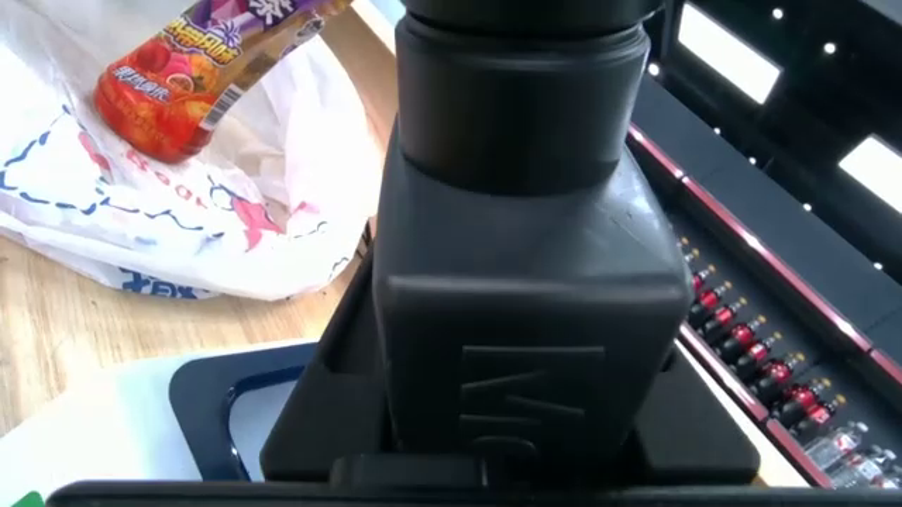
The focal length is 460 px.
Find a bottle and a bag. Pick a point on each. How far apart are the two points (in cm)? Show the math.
Bottle: at (832, 448), depth ~ 191.8 cm
Bag: at (133, 241), depth ~ 17.2 cm
Difference across the image ~ 191.7 cm
Depth difference = 191.8 - 17.2 = 174.6 cm
Total distance = sqrt(difference across the image**2 + depth difference**2) = sqrt(191.7**2 + 174.6**2) = 259.3 cm
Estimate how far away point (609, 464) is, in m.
0.074
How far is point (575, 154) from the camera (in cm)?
6.0
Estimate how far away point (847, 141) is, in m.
2.379
